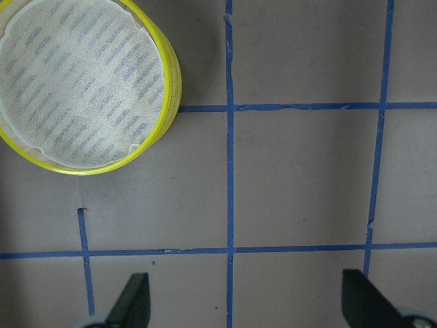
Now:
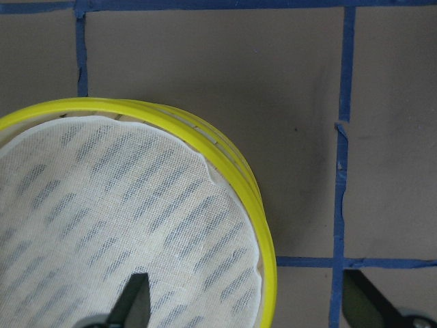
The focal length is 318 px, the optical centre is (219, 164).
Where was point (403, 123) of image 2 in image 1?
[265, 15]
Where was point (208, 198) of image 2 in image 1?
[137, 44]
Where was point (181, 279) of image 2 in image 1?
[125, 93]
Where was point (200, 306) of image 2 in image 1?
[137, 109]
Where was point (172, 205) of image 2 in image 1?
[117, 48]
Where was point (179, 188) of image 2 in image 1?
[121, 38]
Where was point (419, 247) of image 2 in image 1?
[278, 96]
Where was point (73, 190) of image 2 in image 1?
[59, 41]
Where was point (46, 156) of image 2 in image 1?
[42, 20]
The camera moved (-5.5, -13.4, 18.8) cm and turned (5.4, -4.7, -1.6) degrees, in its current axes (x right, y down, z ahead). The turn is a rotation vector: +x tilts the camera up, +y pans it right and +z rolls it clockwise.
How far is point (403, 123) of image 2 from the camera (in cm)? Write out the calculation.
Match in image 1: (265, 15)
Lens distortion: small
With the camera's turn undone = (265, 15) rotated by (-5.4, 4.7, 1.6) degrees = (293, 50)
Shift in x = 293 - 403 = -110 px
Pixels from centre = 293 - 219 = 74 px
Depth = (focal length * move right - pixels from centre * move ahead) / shift = (318 * (-5.5) - 74 * 18.8) / (-110) = (-1749 - 1391.2) / (-110) = -3140.2 / (-110) = 28.5 cm
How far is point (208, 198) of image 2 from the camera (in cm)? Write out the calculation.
Match in image 1: (137, 44)
Lens distortion: small
With the camera's turn undone = (137, 44) rotated by (-5.4, 4.7, 1.6) degrees = (169, 77)
Shift in y = 77 - 198 = -121 px
Pixels from centre = 77 - 164 = -87 px
Depth = (focal length * move down - pixels from centre * move ahead) / shift = (318 * (-13.4) - (-87) * 18.8) / (-121) = (-4261.2 - (-1635.6)) / (-121) = -2625.6 / (-121) = 21.7 cm
